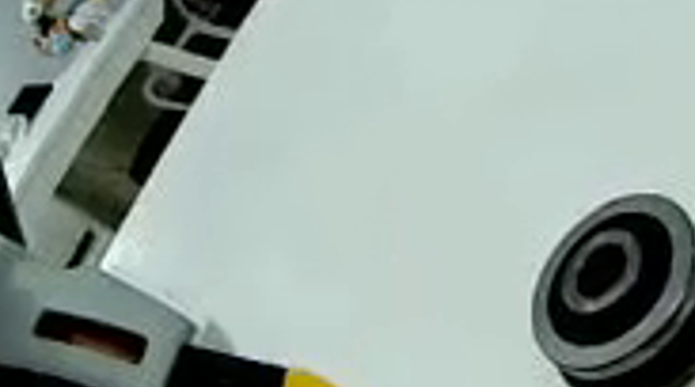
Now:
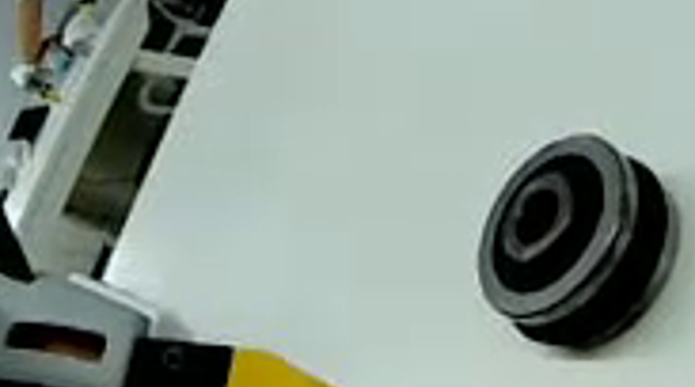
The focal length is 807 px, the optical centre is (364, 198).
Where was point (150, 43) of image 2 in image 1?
[161, 35]
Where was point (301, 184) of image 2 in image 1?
[328, 201]
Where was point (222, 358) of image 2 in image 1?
[273, 378]
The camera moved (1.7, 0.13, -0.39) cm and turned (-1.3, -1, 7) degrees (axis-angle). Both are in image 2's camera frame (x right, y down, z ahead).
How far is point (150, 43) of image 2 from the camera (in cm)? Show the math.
Match in image 1: (161, 35)
Lens distortion: too large to triangulate
Estimated depth ≈ 211.4 cm
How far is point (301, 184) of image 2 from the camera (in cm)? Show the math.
Match in image 1: (328, 201)
Lens distortion: small
With the camera's turn undone = (328, 201) rotated by (1.3, 1, -7) degrees = (342, 186)
Disparity in x = 342 − 301 = 41 px
Pixels from centre = 342 − 364 = -22 px
Depth = (focal length × move right − pixels from centre × move ahead) ÷ disparity = (807 × 1.7 − (-22) × (-0.39)) ÷ 41 = (1371.9 − 8.58) ÷ 41 = 1363.32 ÷ 41 = 33.3 cm
